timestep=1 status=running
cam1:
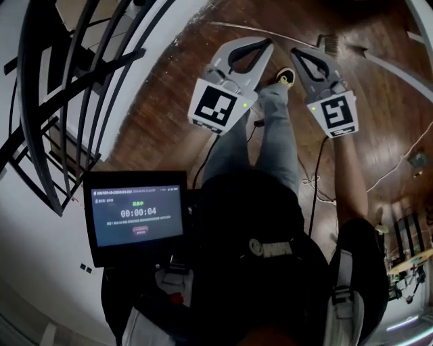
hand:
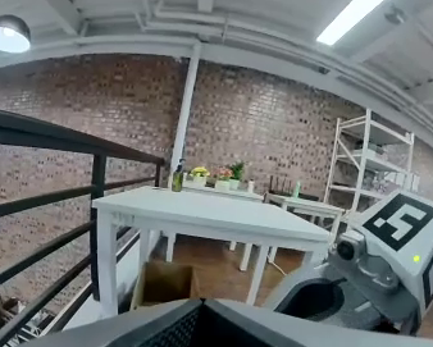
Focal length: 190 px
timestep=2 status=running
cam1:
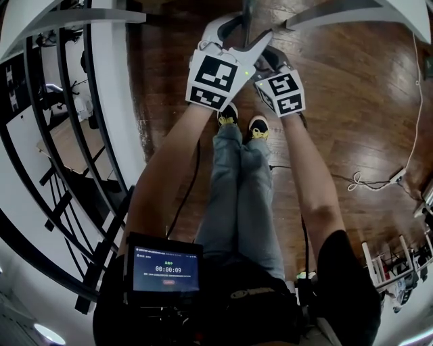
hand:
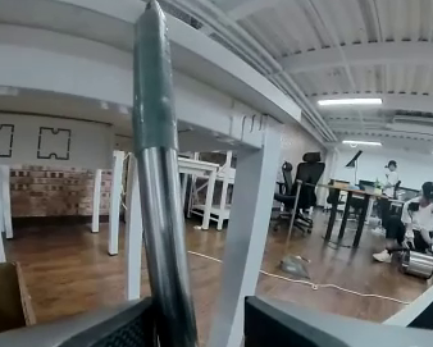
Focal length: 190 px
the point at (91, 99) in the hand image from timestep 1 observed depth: 2.25 m.
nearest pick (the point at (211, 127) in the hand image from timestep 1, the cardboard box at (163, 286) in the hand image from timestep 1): The cardboard box at (163, 286) in the hand image from timestep 1.
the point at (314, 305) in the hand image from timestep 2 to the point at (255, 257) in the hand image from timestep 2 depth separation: 0.61 m.
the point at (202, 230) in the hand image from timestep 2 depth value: 2.05 m.
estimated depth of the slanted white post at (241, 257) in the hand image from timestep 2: 0.29 m.
